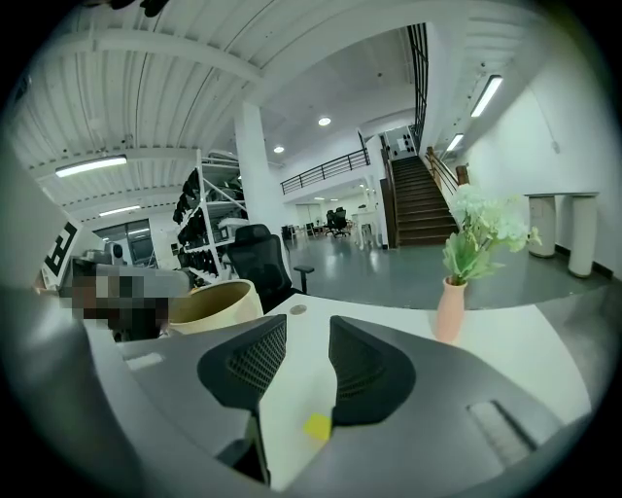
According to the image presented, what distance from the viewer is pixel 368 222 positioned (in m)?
2.725

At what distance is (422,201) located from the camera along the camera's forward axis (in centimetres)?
277.7

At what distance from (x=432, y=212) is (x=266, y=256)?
10.544 ft

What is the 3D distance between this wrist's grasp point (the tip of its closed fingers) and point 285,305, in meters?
0.441

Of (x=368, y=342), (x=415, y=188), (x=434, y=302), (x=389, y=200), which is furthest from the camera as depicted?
(x=415, y=188)

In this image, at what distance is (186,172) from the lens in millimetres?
2804

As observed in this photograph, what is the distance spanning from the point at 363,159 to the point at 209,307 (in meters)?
6.971

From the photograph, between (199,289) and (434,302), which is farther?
(434,302)

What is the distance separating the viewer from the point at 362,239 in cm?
275.3

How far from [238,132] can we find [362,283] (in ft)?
7.402

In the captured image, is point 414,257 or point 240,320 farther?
point 414,257

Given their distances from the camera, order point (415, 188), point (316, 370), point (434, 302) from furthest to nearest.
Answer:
point (415, 188) → point (434, 302) → point (316, 370)

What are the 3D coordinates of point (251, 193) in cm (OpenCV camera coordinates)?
(-59.9, -53.5, 142.3)

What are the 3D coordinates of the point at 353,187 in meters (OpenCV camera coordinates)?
(1.922, -2.499, 6.020)

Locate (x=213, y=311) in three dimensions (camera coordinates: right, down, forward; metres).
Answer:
(-0.224, 0.157, 0.292)

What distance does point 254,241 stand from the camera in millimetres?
1336

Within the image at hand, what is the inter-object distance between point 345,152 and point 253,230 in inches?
249.89

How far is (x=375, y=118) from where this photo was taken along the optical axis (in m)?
4.527

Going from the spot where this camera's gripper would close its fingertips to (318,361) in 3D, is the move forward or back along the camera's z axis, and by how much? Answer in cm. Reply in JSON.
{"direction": "forward", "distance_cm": 14.8}

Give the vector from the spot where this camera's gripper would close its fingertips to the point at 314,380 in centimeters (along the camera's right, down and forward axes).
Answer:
(1.7, 19.4, 10.4)

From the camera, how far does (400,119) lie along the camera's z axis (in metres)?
3.987

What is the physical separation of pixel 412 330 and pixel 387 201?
8.344ft

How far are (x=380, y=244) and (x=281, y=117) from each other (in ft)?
17.601

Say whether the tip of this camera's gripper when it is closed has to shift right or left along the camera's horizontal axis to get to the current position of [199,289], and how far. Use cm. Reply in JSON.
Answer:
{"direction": "left", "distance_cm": 23.8}

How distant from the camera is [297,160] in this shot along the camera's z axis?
6657 millimetres

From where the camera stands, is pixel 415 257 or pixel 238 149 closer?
pixel 238 149

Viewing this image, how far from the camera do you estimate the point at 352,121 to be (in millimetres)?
4927
